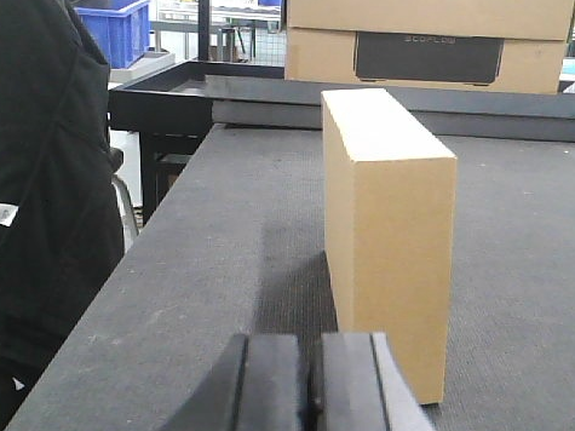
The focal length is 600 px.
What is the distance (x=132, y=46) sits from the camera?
1.725 meters

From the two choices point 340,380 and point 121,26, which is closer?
point 340,380

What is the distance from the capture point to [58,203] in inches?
34.48

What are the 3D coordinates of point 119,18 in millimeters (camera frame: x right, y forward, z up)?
(-443, 1566, 520)

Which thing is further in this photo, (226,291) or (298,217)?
(298,217)

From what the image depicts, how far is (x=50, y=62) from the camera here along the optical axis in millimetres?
868

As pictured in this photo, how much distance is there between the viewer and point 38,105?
0.857m

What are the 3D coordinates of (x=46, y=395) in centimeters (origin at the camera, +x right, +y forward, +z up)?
(-14.4, 36.2, -10.8)

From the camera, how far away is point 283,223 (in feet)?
2.015

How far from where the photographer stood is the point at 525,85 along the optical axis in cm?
100.1

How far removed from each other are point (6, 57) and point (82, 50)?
0.119 metres

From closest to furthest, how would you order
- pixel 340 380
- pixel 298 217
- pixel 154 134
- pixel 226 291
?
pixel 340 380 → pixel 226 291 → pixel 298 217 → pixel 154 134

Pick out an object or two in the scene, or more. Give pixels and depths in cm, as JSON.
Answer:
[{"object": "package", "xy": [390, 230], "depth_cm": 30.5}]

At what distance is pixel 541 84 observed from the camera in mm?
1002

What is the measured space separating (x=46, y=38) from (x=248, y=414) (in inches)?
35.56

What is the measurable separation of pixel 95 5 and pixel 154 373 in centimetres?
149.5

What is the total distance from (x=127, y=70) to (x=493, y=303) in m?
1.359

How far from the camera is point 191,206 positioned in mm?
660
